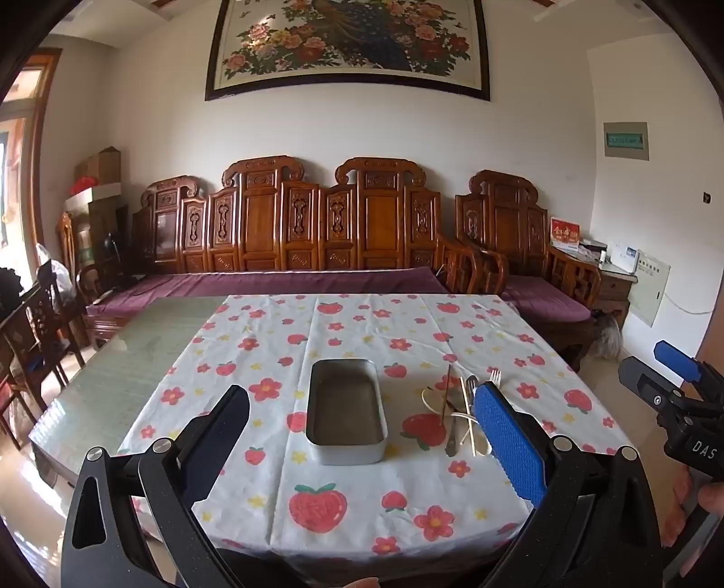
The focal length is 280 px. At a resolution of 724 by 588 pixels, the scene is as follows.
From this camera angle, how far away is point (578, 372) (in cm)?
126.8

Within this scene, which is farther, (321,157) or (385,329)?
(321,157)

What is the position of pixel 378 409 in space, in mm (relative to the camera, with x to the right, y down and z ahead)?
(31, 180, 473)

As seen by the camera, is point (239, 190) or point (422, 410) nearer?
point (422, 410)

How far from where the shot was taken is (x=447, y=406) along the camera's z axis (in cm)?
49.8

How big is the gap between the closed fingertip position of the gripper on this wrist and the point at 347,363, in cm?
42.4

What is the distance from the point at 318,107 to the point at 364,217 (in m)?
0.747

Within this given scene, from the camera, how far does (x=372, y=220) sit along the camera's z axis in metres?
1.529

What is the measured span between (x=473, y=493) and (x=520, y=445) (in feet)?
1.179

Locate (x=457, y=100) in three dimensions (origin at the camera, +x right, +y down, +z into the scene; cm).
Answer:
(59.3, -128.6, 129.3)

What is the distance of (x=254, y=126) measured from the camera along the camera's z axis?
4.386 ft

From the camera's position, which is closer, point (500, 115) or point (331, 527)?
point (331, 527)

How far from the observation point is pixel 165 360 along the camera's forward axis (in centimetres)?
57.7

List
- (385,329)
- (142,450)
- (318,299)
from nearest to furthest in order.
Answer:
(142,450) < (385,329) < (318,299)

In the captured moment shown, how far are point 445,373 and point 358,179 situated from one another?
1263mm

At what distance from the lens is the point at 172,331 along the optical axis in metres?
0.702

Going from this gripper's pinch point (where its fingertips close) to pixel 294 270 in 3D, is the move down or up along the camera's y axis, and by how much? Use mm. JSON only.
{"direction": "up", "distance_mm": 248}

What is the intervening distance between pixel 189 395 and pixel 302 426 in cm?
26.4

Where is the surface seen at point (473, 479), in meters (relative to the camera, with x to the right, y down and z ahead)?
(0.174, 0.265, 0.345)

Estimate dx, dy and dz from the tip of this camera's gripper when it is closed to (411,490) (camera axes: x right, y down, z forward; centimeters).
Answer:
(7.2, 23.1, 20.6)

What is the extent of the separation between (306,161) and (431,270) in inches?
38.69

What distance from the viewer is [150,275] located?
4.879 ft

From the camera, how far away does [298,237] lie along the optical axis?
5.033ft

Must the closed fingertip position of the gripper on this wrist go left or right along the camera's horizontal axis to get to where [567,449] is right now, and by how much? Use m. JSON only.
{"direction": "right", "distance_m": 0.063}

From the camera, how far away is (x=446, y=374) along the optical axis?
58.5 cm

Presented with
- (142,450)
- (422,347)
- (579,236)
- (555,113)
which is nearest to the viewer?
(142,450)

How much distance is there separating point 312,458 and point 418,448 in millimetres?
172
